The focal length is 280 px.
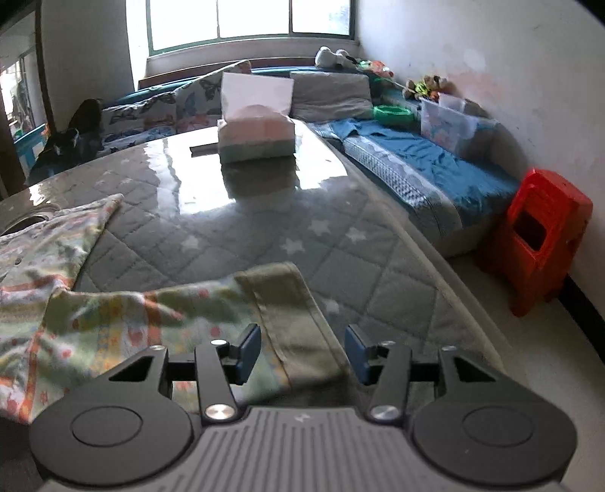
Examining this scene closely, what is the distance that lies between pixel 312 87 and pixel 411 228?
1897 millimetres

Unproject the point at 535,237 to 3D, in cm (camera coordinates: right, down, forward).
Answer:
(98.8, -10.5, 88.1)

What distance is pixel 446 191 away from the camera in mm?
990

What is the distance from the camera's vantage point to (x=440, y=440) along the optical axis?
1.68 inches

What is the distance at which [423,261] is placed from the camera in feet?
0.786

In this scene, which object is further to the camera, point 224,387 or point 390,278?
point 390,278

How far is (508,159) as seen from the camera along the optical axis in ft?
3.890

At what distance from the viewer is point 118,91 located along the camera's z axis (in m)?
1.477

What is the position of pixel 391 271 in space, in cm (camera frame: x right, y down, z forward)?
(7.5, 0.8, 23.1)

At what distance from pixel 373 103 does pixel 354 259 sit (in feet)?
6.861

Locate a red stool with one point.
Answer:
[545,238]

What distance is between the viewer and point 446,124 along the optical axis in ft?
4.190

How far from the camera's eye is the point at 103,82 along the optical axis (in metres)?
1.361

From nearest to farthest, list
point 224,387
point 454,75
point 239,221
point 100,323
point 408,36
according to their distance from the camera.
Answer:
point 224,387, point 100,323, point 239,221, point 454,75, point 408,36

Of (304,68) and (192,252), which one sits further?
(304,68)

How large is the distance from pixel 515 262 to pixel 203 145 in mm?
1219

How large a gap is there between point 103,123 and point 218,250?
201.4cm

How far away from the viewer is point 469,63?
46.40 inches
